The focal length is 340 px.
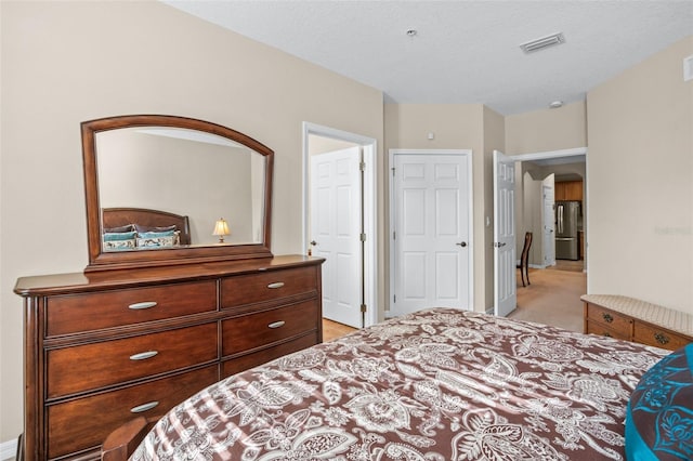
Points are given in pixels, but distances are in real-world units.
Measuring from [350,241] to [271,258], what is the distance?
1.38 meters

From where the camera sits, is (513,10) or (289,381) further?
(513,10)

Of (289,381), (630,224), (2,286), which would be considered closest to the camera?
(289,381)

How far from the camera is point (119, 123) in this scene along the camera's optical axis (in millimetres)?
2078

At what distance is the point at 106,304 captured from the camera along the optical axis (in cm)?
161

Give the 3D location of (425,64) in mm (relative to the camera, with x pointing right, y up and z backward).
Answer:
(744, 1575, -3201)

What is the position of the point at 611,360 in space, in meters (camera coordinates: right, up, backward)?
(0.95, -0.47, -1.22)

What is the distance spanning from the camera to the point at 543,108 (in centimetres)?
451

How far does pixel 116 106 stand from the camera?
2098 mm

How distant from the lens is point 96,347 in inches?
62.1

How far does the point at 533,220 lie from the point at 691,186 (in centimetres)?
608

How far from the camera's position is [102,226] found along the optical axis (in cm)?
202

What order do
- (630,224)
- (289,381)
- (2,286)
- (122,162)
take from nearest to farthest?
(289,381), (2,286), (122,162), (630,224)

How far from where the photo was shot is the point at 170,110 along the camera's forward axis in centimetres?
231

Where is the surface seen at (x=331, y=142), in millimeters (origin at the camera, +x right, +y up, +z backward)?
(-184, 1111, -4254)

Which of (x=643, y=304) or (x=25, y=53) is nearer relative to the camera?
(x=25, y=53)

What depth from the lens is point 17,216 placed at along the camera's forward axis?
70.4 inches

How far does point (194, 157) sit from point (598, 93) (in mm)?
4224

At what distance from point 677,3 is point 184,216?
3698mm

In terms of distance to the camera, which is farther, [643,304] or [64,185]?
[643,304]

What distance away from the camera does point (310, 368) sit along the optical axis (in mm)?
1165

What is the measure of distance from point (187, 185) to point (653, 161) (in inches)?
159

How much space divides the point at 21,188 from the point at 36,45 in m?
0.79
